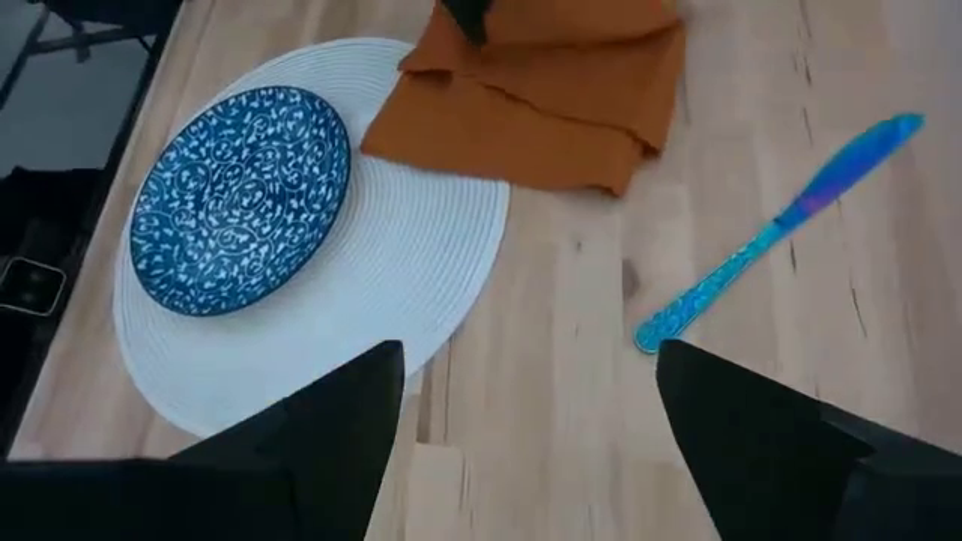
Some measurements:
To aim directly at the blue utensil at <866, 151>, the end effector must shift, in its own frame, up.
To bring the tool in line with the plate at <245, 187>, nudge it left.
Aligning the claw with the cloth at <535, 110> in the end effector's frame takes 2.8 cm right and 4.2 cm up.
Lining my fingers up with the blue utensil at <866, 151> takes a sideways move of 22.7 cm right.
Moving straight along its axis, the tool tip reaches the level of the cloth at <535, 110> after 29.6 cm.
